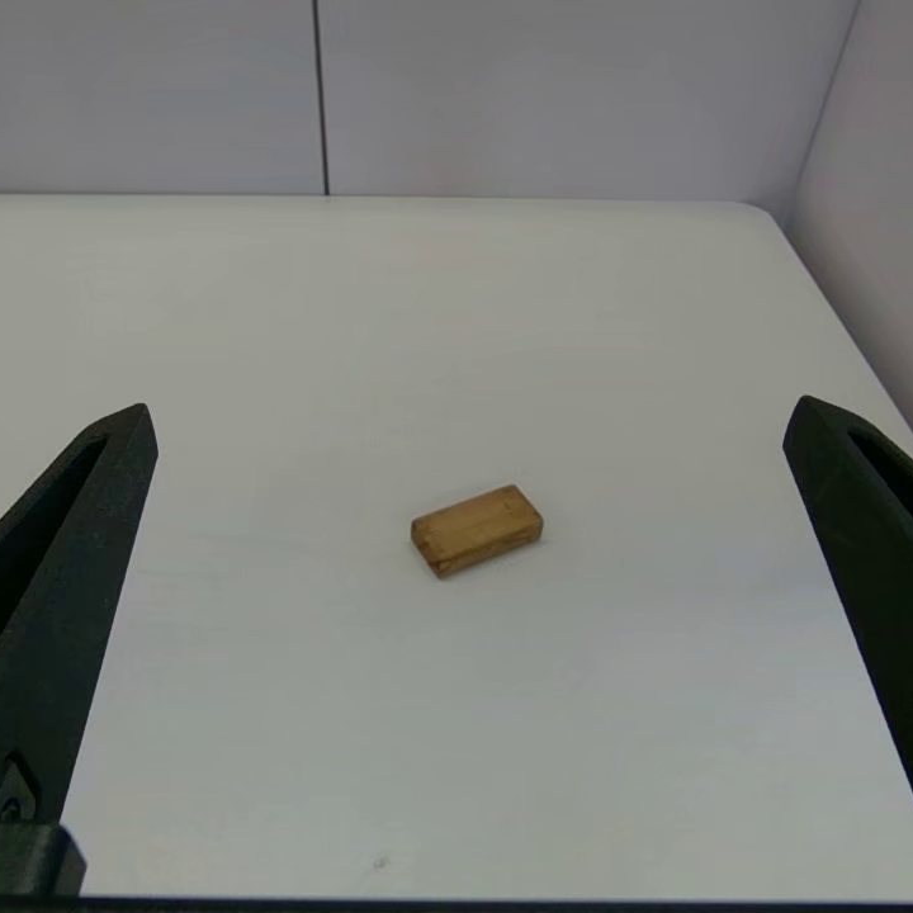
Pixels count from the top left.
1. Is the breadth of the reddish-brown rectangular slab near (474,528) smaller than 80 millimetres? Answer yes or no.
Yes.
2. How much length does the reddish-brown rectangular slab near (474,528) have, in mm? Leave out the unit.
62
